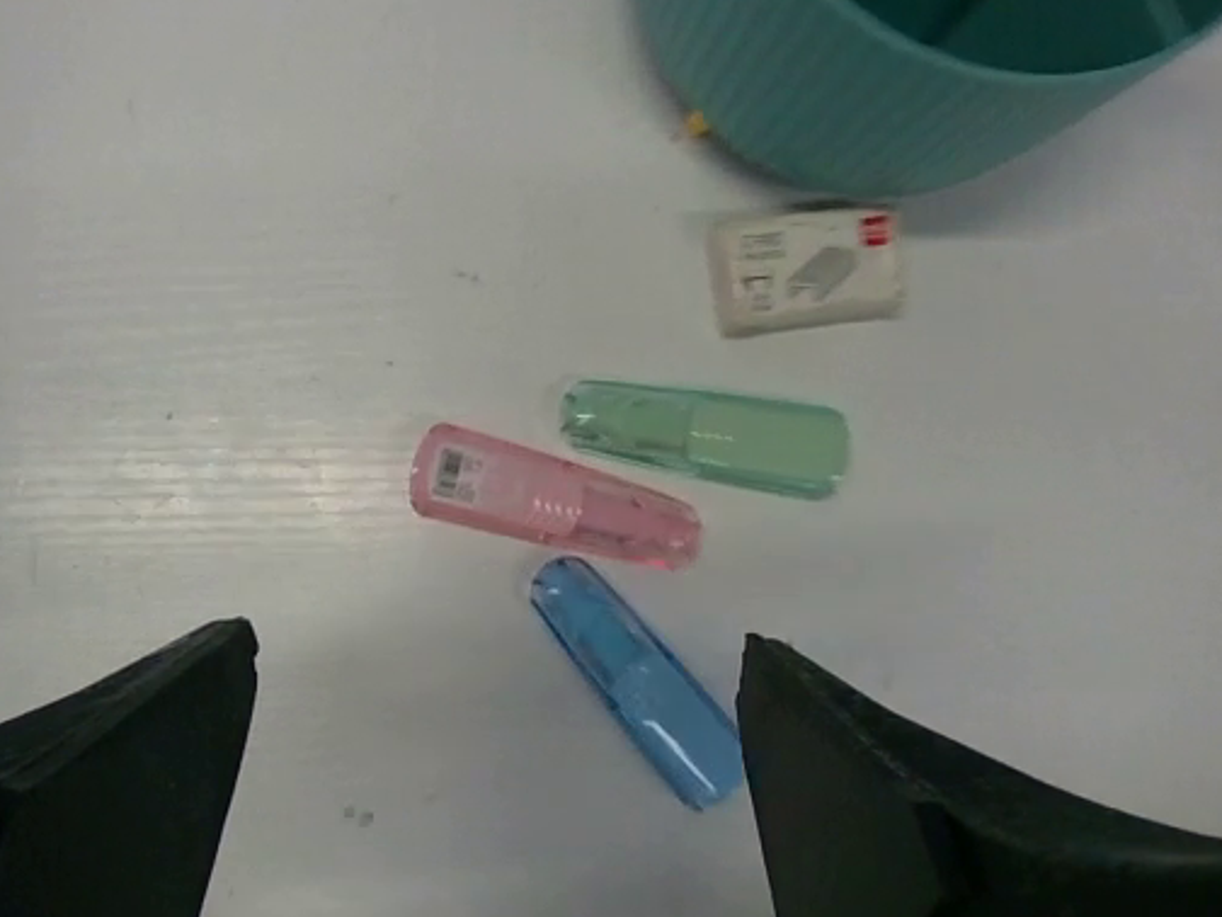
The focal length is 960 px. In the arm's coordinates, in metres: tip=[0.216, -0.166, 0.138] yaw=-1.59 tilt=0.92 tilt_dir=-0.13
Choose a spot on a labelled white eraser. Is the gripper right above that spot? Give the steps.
Labelled white eraser: pixel (811, 268)
Where the gripper would land: (445, 616)
Offset right in the image ≈ 0.103 m
Offset up in the image ≈ 0.102 m
Image right, in the arm's axes = (cos(yaw), sin(yaw)) = (cos(-1.59), sin(-1.59)) = (-0.019, -1.000)
Image up, in the arm's axes = (-sin(yaw), cos(yaw)) = (1.000, -0.019)
Move = offset right × image right + offset up × image up = 0.103 × (-0.019, -1.000) + 0.102 × (1.000, -0.019) = (0.100, -0.105) m
New position = tip + move = (0.216, -0.166) + (0.100, -0.105) = (0.316, -0.271) m
Length of the move = √(0.100² + (-0.105)²) = 0.145 m
Lined up (within 0.02 m)? 0.145 ≥ 0.02, so no
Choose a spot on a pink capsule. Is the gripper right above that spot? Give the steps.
Pink capsule: pixel (476, 481)
Where the gripper would land: (445, 616)
Offset right in the image ≈ 0.007 m
Offset up in the image ≈ 0.038 m
Image right, in the arm's axes = (cos(yaw), sin(yaw)) = (cos(-1.59), sin(-1.59)) = (-0.019, -1.000)
Image up, in the arm's axes = (-sin(yaw), cos(yaw)) = (1.000, -0.019)
Move = offset right × image right + offset up × image up = 0.007 × (-0.019, -1.000) + 0.038 × (1.000, -0.019) = (0.038, -0.008) m
New position = tip + move = (0.216, -0.166) + (0.038, -0.008) = (0.254, -0.174) m
Length of the move = √(0.038² + (-0.008)²) = 0.039 m
Lined up (within 0.02 m)? 0.039 ≥ 0.02, so no
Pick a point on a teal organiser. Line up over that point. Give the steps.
Teal organiser: pixel (871, 76)
Where the gripper would land: (445, 616)
Offset right in the image ≈ 0.089 m
Offset up in the image ≈ 0.125 m
Image right, in the arm's axes = (cos(yaw), sin(yaw)) = (cos(-1.59), sin(-1.59)) = (-0.019, -1.000)
Image up, in the arm's axes = (-sin(yaw), cos(yaw)) = (1.000, -0.019)
Move = offset right × image right + offset up × image up = 0.089 × (-0.019, -1.000) + 0.125 × (1.000, -0.019) = (0.123, -0.091) m
New position = tip + move = (0.216, -0.166) + (0.123, -0.091) = (0.339, -0.257) m
Length of the move = √(0.123² + (-0.091)²) = 0.153 m
Lined up before moving (within 0.02 m)? 0.153 ≥ 0.02, so no
